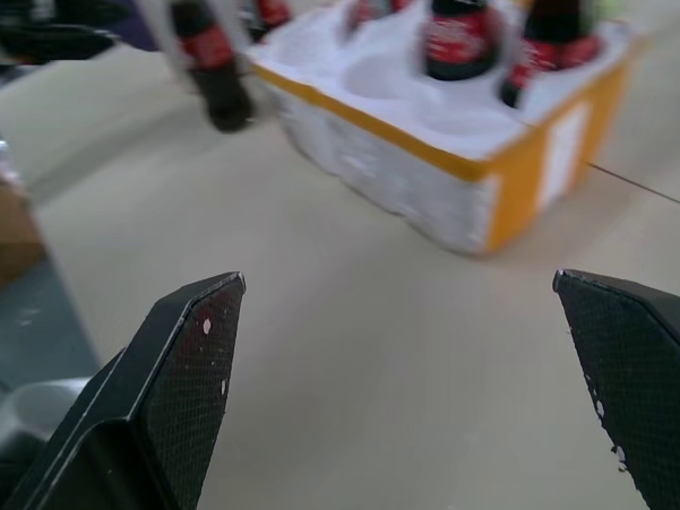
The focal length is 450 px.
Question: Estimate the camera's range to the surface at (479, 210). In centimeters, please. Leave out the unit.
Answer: 26.2

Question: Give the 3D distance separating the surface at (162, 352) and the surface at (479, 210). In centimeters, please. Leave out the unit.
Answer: 22.9

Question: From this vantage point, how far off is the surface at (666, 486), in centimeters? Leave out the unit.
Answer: 6.6

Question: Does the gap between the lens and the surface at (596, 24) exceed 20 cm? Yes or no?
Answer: yes

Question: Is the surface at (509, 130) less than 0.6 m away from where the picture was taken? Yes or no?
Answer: yes

